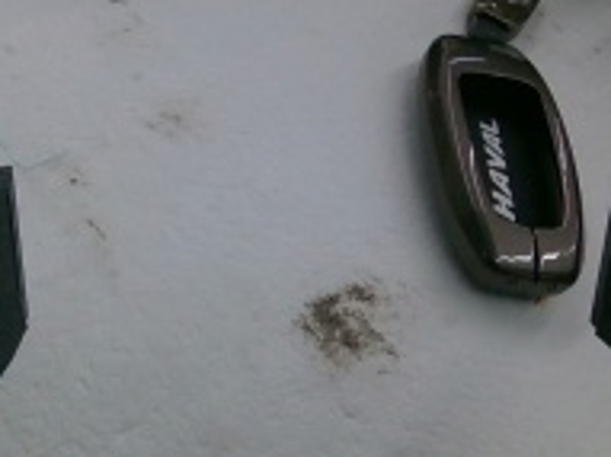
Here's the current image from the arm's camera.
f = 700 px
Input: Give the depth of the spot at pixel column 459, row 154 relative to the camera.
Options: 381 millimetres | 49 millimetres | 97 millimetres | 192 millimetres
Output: 192 millimetres
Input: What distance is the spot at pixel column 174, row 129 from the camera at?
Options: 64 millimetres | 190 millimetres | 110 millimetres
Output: 190 millimetres
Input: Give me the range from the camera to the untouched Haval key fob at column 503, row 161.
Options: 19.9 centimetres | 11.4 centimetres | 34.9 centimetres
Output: 19.9 centimetres
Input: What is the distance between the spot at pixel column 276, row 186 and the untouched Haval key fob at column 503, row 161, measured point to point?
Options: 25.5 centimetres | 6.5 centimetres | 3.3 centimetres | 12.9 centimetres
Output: 6.5 centimetres
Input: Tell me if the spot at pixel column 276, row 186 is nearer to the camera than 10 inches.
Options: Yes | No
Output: Yes
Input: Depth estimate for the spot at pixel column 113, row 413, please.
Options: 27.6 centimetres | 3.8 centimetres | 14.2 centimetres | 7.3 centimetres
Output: 14.2 centimetres
